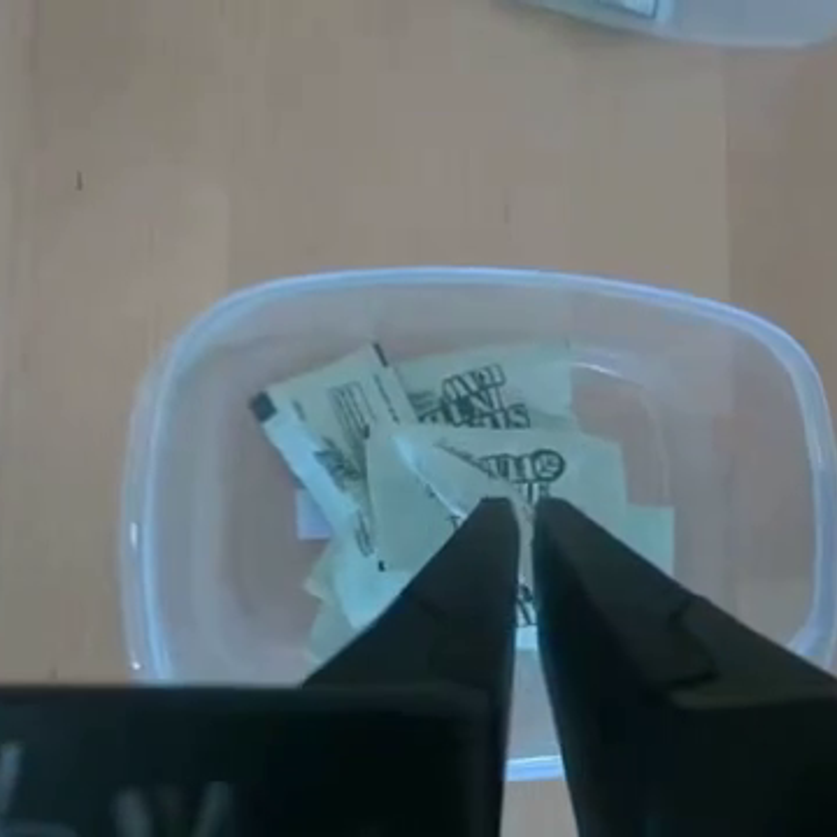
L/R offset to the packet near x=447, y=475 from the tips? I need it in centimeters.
Estimate: 1.2 cm left.
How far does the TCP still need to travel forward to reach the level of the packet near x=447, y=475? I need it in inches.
Looks like 2.1 in.
